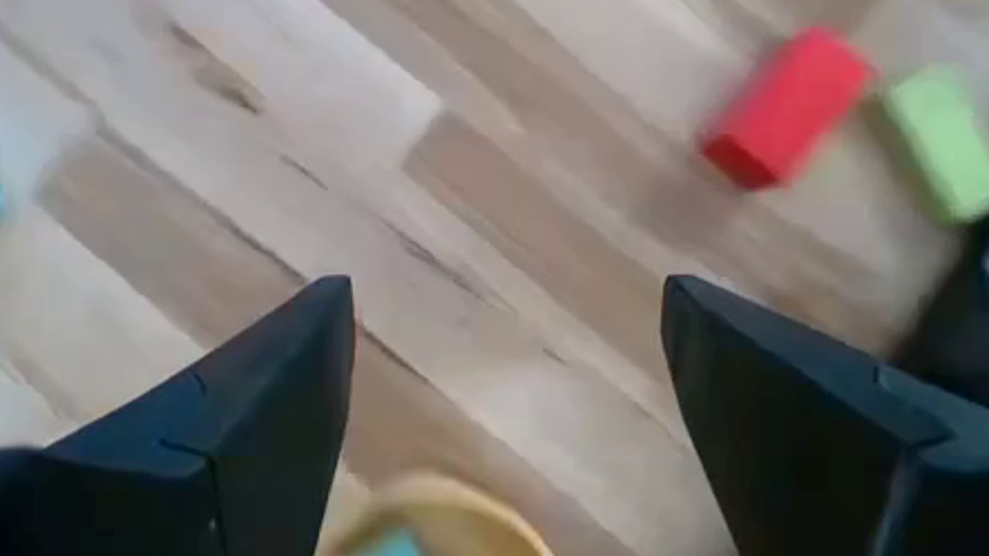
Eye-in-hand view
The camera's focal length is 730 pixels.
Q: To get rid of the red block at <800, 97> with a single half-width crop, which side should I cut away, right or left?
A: right
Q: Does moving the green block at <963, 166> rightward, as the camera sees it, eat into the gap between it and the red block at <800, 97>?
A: no
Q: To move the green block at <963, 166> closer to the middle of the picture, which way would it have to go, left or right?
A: left
